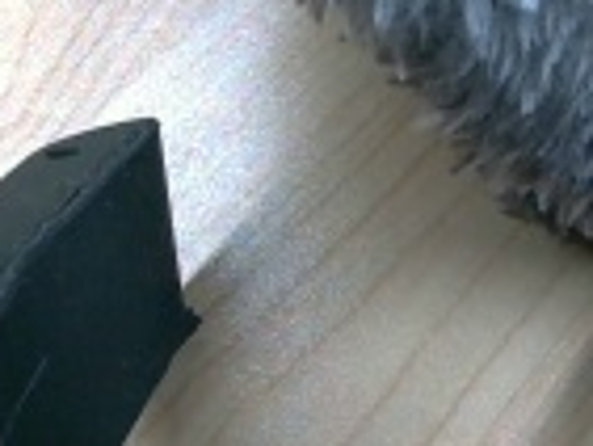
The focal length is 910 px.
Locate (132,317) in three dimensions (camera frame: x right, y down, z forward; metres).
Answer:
(-0.014, 0.008, 0.083)

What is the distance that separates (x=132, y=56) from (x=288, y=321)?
0.133 feet

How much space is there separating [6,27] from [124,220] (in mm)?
53

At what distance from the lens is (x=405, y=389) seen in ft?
0.32

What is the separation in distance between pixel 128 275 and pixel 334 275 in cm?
2.9

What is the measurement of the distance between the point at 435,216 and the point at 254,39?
33 millimetres

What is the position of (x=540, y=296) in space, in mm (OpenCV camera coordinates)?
(28, 8, 100)

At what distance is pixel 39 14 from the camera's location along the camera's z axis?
4.84 inches

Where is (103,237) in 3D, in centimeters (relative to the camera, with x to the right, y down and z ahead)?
(-1.5, 0.1, 7.8)

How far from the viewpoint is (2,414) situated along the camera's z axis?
66 mm

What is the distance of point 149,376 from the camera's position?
0.09 meters

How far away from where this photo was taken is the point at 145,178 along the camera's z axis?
0.08 metres

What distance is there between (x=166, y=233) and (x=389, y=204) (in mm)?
30

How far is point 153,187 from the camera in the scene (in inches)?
3.36

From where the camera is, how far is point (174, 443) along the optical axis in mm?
99

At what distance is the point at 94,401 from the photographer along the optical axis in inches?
3.04

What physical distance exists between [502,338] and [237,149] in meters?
0.04

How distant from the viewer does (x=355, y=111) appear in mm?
113
